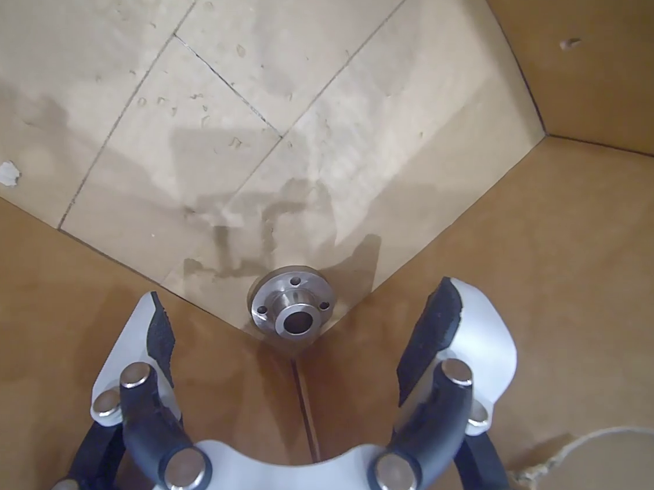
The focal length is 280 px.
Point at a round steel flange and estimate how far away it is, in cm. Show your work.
Position in the image: (292, 300)
Edge pixels: (248, 303), (334, 303)
Apparent size = 334 - 248 = 86 px
Actual size ~ 6.6 cm
Distance = focal length * actual size / apparent size = 280 * 6.6 / 86 = 21.5 cm
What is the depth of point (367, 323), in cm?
21.5
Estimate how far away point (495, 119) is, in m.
0.160
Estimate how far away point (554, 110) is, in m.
0.149
